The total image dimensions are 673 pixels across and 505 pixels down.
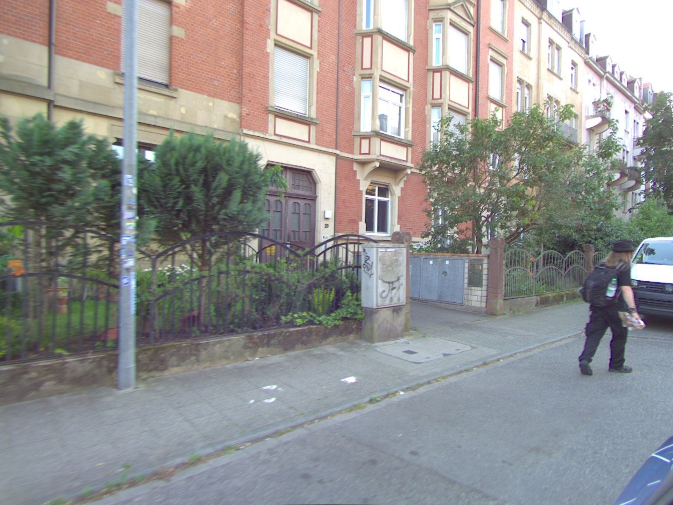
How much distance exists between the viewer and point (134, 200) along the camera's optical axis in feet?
14.0

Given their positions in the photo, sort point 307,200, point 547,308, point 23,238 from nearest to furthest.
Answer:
point 23,238 < point 547,308 < point 307,200

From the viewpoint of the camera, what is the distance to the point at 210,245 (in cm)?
519

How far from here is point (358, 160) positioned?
15083 mm

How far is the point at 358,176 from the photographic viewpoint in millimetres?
15112

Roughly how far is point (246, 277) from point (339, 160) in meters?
9.75

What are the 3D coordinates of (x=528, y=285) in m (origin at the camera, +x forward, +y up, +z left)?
(11.30, -0.85, -5.17)

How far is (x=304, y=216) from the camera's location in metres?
13.8

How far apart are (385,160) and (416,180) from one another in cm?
261

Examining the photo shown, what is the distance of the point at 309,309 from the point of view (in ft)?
20.8

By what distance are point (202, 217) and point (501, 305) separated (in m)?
7.18

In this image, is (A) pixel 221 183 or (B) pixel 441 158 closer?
(A) pixel 221 183

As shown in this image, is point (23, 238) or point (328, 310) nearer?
point (23, 238)

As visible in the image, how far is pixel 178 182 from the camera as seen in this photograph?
4.85m

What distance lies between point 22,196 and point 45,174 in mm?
307

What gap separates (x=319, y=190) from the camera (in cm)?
1379

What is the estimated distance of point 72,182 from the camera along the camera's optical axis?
4163mm

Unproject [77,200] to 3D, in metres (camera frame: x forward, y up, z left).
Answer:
(4.00, 0.48, 2.51)

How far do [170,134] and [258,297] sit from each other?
235 centimetres

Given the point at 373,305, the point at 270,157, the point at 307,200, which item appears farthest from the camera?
the point at 307,200

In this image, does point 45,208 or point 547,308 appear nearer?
point 45,208

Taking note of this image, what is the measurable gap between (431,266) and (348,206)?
15.4 ft

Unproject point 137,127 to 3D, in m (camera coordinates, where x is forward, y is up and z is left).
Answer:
(4.29, 1.25, 2.06)
